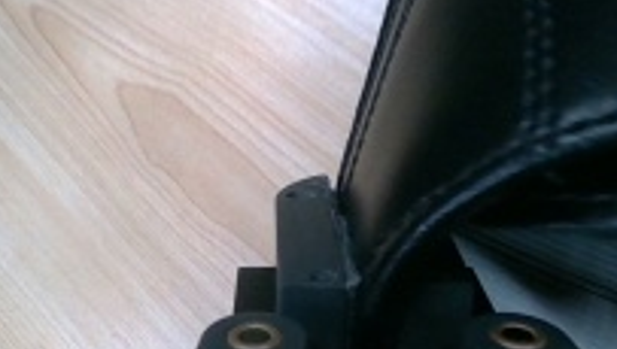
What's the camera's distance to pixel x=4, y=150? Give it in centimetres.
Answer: Roughly 25.2 centimetres
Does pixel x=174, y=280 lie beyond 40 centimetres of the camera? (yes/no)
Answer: No
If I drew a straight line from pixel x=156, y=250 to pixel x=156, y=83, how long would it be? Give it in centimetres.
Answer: Roughly 5.8 centimetres
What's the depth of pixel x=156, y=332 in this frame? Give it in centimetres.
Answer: Roughly 20.9 centimetres
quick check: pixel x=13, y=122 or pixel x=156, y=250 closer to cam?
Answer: Pixel x=156, y=250
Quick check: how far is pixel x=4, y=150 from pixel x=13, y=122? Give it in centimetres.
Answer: Roughly 1.1 centimetres
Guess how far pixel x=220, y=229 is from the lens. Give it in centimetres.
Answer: Roughly 20.7 centimetres
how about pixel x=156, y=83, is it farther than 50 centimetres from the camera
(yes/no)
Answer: No
